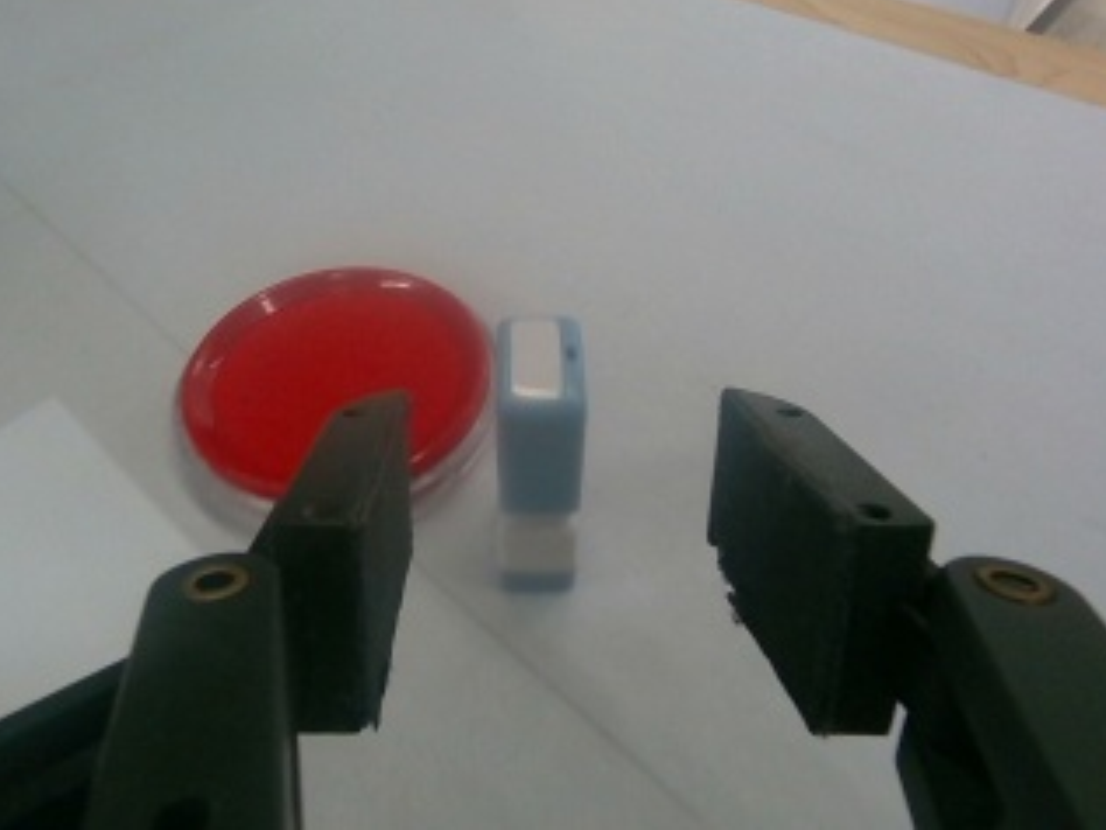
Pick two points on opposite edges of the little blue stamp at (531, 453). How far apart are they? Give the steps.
Actual size ≈ 1.5 cm
Edge pixels: (498, 453), (582, 453)
Size in pixels = 582 - 498 = 84 px
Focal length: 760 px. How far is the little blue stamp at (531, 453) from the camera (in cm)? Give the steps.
Depth = focal length · actual size / size in pixels = 760 · 1.5 / 84 = 13.6 cm
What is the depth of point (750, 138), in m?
0.273
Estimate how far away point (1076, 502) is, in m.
0.170
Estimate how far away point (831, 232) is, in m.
0.237
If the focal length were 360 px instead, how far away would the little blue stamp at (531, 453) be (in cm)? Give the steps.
Depth = focal length · actual size / size in pixels = 360 · 1.5 / 84 = 6.4 cm
